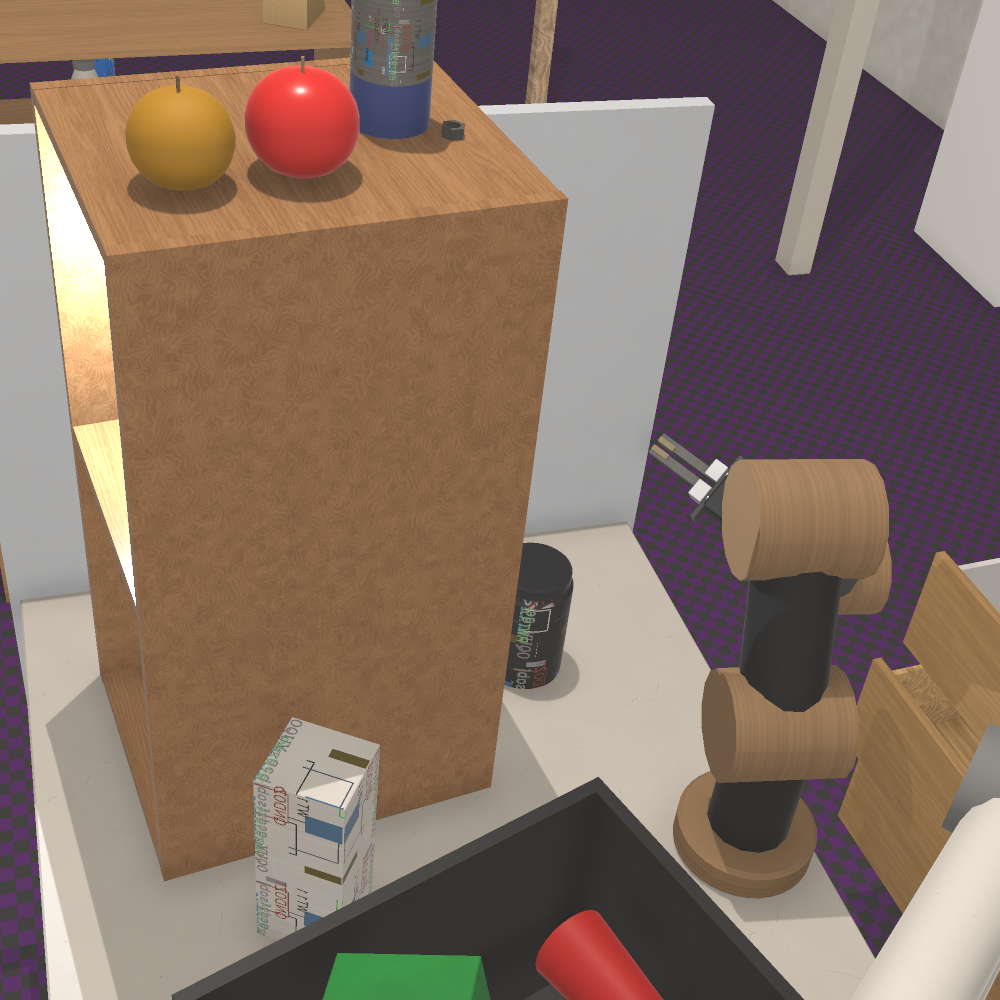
(1) Determine whether the jar at (539,617) is located at a distance greater than 120 inches from the camera.
Solution: nope
(2) Give me the range from the camera to pixel (130,416).
Solution: 37.4 inches
(3) quick q: pixel (571,18) farther from cam than the box at (313,826)?
Solution: yep
(4) Can you tell how far pixel (293,689) is from the camera?
Solution: 46.4 inches
(5) Can you tell how far the nut at (453,130) is from the camera?
Solution: 41.0 inches
